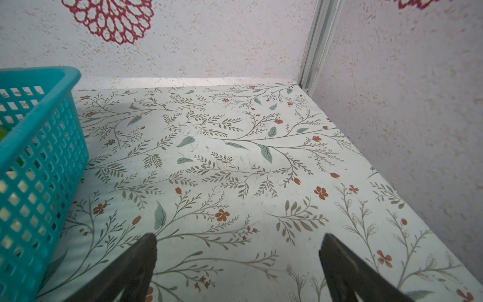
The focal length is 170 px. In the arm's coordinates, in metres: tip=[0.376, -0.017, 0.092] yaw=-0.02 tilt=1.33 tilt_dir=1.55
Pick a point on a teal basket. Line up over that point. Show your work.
Teal basket: pixel (44, 156)
Where the gripper would land: (236, 284)
Offset right in the picture ≈ -0.169 m
Offset up in the picture ≈ 0.070 m
Picture right, in the arm's axes = (cos(yaw), sin(yaw)) = (cos(-0.02), sin(-0.02)) = (1.000, -0.020)
Picture up, in the arm's axes = (-sin(yaw), cos(yaw)) = (0.020, 1.000)
Move = offset right * picture right + offset up * picture up = -0.169 * (1.000, -0.020) + 0.070 * (0.020, 1.000) = (-0.168, 0.073) m
New position = tip + move = (0.376, -0.017) + (-0.168, 0.073) = (0.208, 0.056) m
Length of the move = sqrt((-0.168)^2 + 0.073^2) = 0.183 m
Lined up before moving (within 0.02 m)? 0.183 >= 0.02, so no
